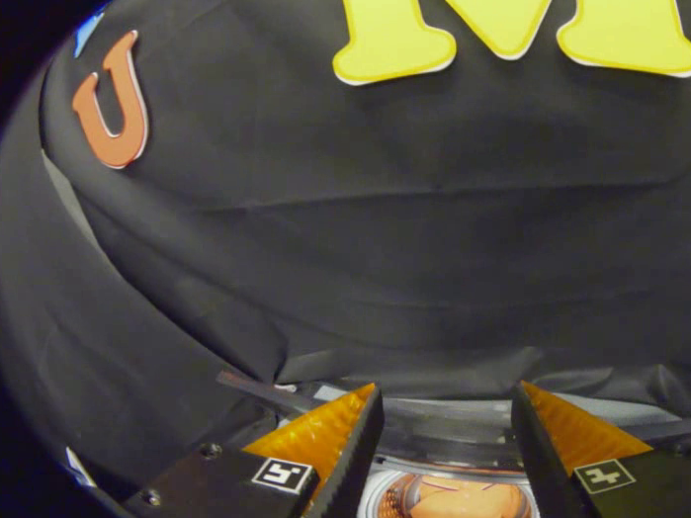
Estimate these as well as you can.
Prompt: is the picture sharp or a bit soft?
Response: a bit soft and grainy

Prompt: Estimate depth: the black cloth wall at 455,241. Use mm. Tell me briefly.
Response: Roughly 423 mm from the viewpoint.

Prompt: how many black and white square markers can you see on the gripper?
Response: two of them

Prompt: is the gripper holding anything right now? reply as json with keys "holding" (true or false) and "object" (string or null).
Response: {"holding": false, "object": null}

